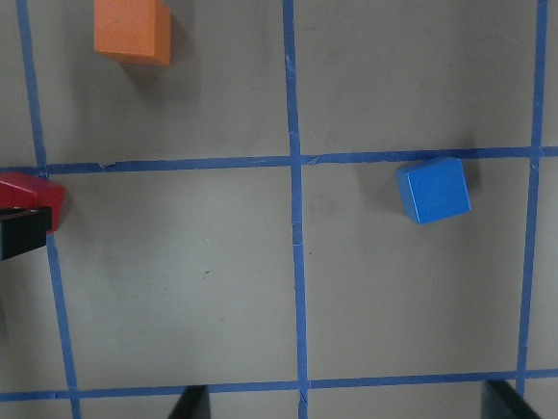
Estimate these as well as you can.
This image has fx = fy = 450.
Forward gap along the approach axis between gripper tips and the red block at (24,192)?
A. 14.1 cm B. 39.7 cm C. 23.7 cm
C

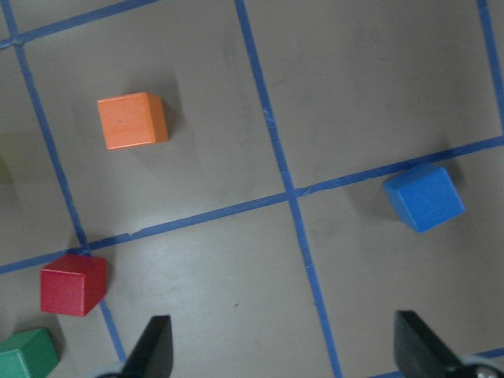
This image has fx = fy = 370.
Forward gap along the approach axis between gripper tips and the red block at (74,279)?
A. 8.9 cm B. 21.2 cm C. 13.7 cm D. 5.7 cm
B

